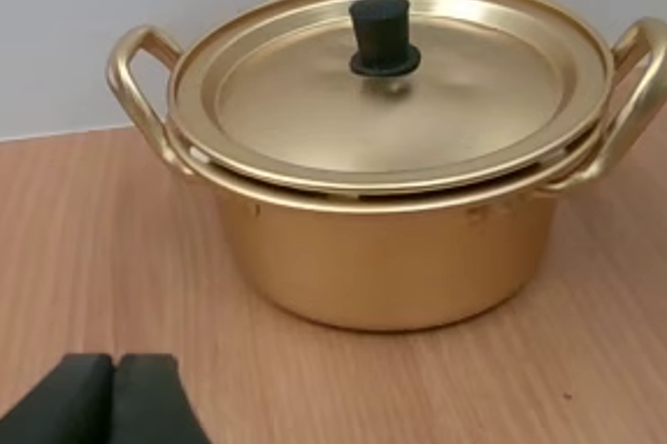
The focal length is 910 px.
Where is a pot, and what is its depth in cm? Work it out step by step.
Pixel: (389, 133)
Opposite edges: (156, 154), (624, 154)
Size in pixels = 624 - 156 = 468 px
Physical size ≈ 16.8 cm
Depth = focal length × physical size / size in pixels = 910 × 16.8 / 468 = 32.7 cm
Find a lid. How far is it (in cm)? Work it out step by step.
Pixel: (398, 84)
Opposite edges: (170, 87), (610, 87)
Size in pixels = 610 - 170 = 440 px
Physical size ≈ 16.4 cm
Depth = focal length × physical size / size in pixels = 910 × 16.4 / 440 = 33.9 cm
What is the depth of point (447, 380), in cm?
31.0
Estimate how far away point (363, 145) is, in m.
0.314
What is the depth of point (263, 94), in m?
0.354
